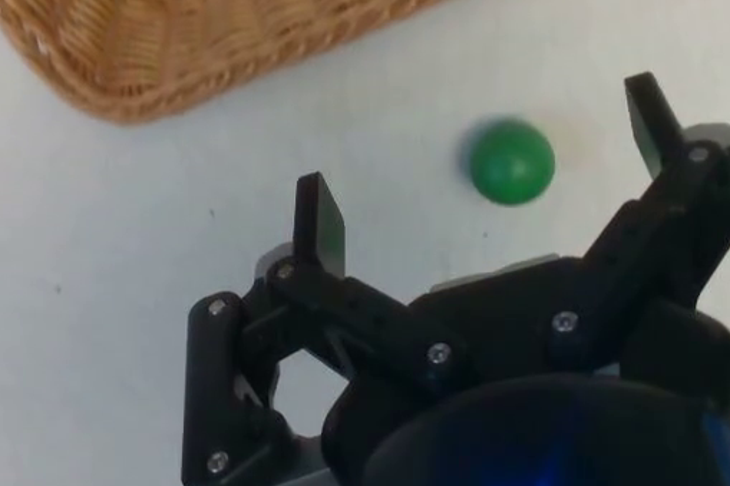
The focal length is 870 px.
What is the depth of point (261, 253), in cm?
50.6
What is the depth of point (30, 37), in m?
0.36
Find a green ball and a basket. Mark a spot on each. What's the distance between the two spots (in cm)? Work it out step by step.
Green ball: at (512, 164), depth ~ 42.5 cm
Basket: at (145, 9), depth ~ 39.7 cm
Gap in the image plane ~ 18.4 cm
Depth gap = 42.5 - 39.7 = 2.8 cm
Straight-line distance = sqrt(gap in the image plane**2 + depth gap**2) = sqrt(18.4**2 + 2.8**2) = 18.6 cm
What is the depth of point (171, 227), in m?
0.49
